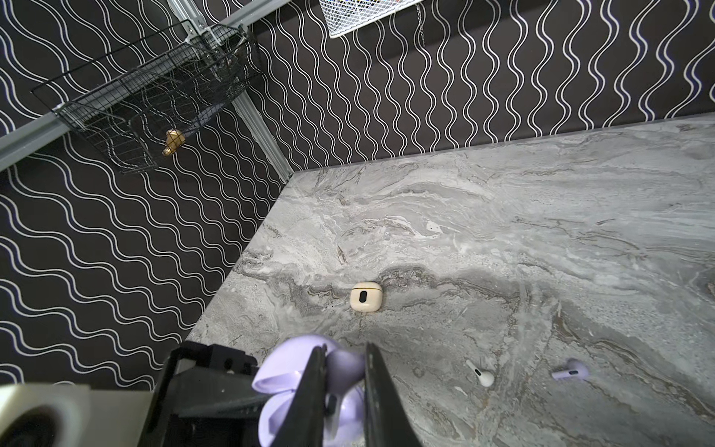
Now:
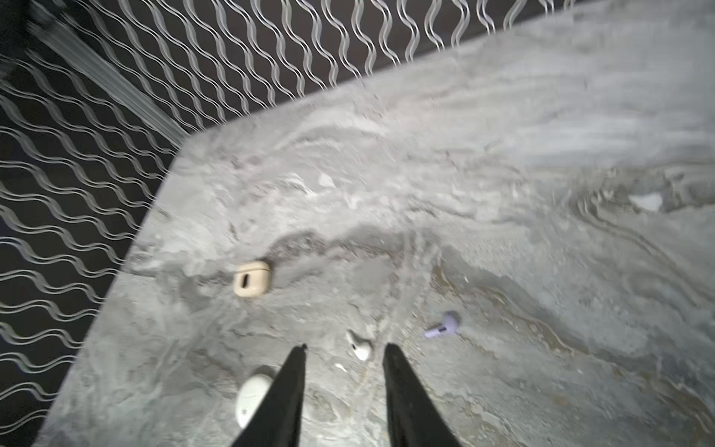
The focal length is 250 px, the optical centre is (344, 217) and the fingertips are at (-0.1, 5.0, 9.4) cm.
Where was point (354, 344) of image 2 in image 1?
[478, 370]
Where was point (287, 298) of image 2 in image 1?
[400, 320]
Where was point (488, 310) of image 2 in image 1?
[618, 365]
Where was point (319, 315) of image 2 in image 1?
[434, 340]
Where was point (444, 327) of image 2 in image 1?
[576, 371]
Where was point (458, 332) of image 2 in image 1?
[587, 380]
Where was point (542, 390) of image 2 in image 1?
out of view
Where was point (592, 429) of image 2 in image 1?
out of view
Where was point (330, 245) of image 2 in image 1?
[442, 281]
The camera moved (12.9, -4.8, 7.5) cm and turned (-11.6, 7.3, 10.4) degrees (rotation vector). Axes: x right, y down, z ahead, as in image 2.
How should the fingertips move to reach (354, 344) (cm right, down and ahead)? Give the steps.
In image 1: (478, 370)
Lens distortion: small
With the camera's turn undone = (478, 370) rotated by (11.6, -7.3, -10.4) degrees = (448, 282)
Parallax in x = 448 - 354 = 94 px
Pixels from centre = 448 - 344 = 104 px
Depth = (focal length * move right - pixels from centre * move ahead) / parallax = (250 * 12.9 - 104 * 7.5) / 94 = (3225 - 780) / 94 = 2445 / 94 = 26.0 cm
Right of the camera ~ 1.0 cm
Down from the camera ~ 12.4 cm
Offset = (right, down, depth) - fingertips = (1.0, 12.4, 26.0) - (-0.1, 5.0, 9.4) = (1.1, 7.4, 16.6) cm
Between the fingers? no
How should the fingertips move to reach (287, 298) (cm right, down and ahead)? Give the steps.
In image 1: (400, 320)
Lens distortion: small
With the camera's turn undone = (400, 320) rotated by (11.6, -7.3, -10.4) degrees = (377, 255)
Parallax in x = 377 - 287 = 90 px
Pixels from centre = 377 - 344 = 33 px
Depth = (focal length * move right - pixels from centre * move ahead) / parallax = (250 * 12.9 - 33 * 7.5) / 90 = (3225 - 247.5) / 90 = 2977.5 / 90 = 33.1 cm
Right of the camera ~ -7.5 cm
Down from the camera ~ 10.1 cm
Offset = (right, down, depth) - fingertips = (-7.5, 10.1, 33.1) - (-0.1, 5.0, 9.4) = (-7.4, 5.1, 23.7) cm
Between the fingers? no
